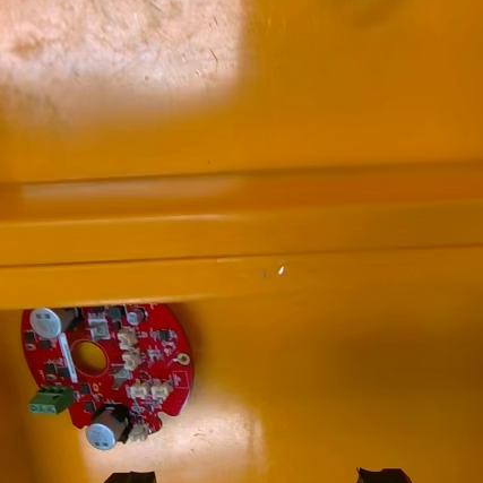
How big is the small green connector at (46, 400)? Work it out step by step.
Actual size ≈ 1.9 cm
Endpoints: (31, 400), (71, 400)
Size in pixels = 71 − 31 = 40 px
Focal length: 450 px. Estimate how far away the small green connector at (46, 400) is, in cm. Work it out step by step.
Distance = focal length × actual size / size in pixels = 450 × 1.9 / 40 = 21.4 cm
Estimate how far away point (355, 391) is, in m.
0.235
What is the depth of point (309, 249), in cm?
14.4
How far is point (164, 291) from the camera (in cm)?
14.9
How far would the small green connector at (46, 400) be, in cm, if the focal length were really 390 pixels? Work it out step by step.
Distance = focal length × actual size / size in pixels = 390 × 1.9 / 40 = 18.5 cm
